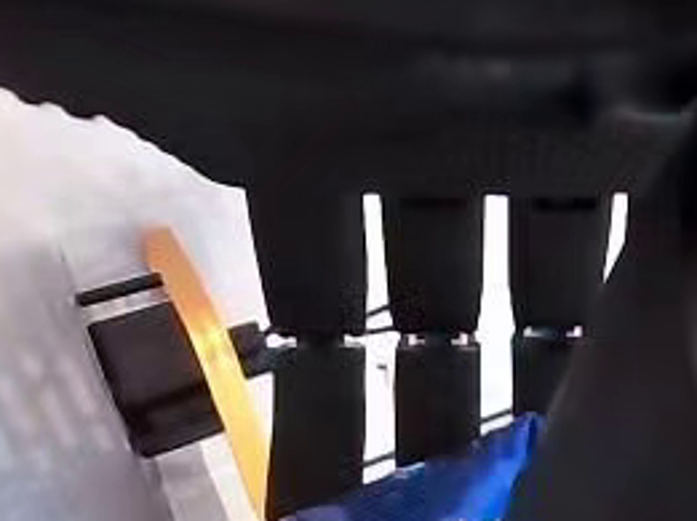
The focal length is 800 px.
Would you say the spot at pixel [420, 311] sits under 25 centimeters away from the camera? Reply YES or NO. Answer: YES
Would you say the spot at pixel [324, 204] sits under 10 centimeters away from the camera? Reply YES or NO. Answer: NO
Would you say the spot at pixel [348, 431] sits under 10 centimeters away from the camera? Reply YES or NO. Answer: NO
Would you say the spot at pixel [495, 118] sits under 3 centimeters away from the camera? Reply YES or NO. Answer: NO
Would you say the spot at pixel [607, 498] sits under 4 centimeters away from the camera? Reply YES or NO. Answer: NO
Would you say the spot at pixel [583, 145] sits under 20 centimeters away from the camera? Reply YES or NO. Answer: YES
